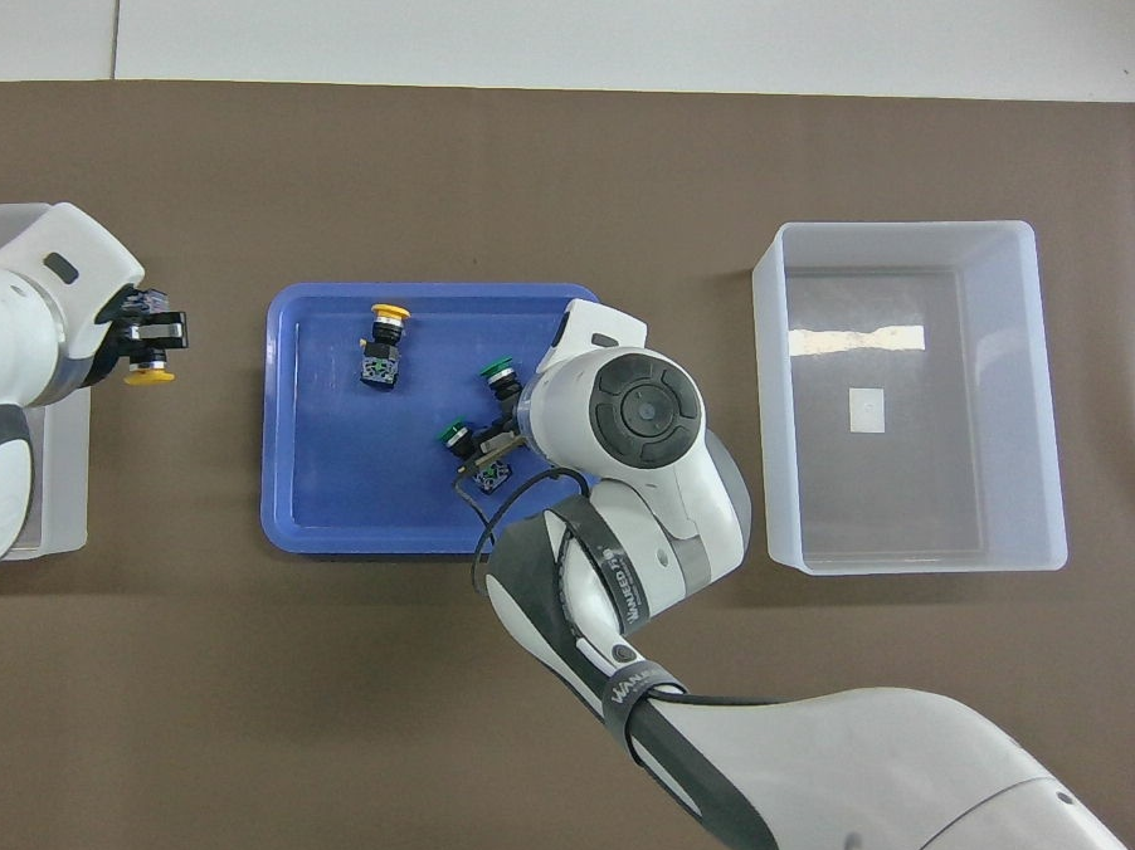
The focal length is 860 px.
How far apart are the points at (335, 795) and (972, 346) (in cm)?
78.2
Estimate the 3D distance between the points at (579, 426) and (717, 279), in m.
0.438
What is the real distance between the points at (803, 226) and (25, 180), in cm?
81.5
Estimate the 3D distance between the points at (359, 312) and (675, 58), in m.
0.443
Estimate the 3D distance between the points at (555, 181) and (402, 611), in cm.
47.8
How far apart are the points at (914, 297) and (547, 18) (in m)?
0.493
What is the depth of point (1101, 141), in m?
0.929
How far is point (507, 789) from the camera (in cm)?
83.3
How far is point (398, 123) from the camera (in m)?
0.927
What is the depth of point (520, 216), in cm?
91.3
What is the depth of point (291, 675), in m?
0.847
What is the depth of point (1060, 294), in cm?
89.4
